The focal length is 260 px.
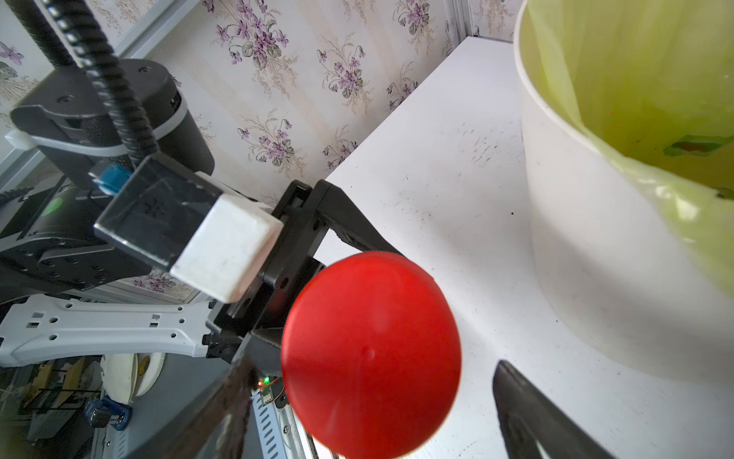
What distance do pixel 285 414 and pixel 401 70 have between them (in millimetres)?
752

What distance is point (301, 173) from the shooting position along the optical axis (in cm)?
69.0

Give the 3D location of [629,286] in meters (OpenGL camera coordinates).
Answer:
(0.140, -0.029, -0.138)

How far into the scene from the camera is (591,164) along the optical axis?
102 millimetres

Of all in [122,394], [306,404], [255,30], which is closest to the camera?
[306,404]

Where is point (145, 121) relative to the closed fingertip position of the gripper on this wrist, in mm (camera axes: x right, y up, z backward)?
(-87, 89, -3)

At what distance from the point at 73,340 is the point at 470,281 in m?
0.500

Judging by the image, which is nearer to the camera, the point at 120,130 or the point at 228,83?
the point at 120,130

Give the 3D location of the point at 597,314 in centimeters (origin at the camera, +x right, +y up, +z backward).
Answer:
(18.2, -6.5, -20.6)

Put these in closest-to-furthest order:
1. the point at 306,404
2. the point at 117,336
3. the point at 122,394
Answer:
the point at 306,404 → the point at 117,336 → the point at 122,394

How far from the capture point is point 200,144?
165 millimetres

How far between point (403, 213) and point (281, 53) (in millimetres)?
392

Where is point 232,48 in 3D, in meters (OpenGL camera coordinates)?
(-0.257, 0.313, -0.480)

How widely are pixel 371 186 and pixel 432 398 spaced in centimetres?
50.6

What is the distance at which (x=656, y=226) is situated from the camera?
0.092 m

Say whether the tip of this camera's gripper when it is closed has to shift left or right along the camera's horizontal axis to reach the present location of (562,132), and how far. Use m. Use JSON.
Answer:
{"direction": "right", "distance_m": 0.080}

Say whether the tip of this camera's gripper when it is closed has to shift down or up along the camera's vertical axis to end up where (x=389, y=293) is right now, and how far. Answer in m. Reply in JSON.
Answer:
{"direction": "up", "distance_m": 0.028}

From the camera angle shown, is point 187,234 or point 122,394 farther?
point 122,394

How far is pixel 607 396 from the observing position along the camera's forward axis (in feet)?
0.893

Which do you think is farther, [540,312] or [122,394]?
[122,394]

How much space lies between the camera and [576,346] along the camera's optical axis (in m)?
0.301

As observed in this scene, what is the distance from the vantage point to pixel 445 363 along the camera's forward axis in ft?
0.303

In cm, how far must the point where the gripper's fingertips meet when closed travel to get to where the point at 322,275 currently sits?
3.9

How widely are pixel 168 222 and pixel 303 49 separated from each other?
0.568 metres

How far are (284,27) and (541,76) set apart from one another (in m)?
0.542

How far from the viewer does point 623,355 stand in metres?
0.245

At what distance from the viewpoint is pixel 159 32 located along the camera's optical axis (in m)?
0.393
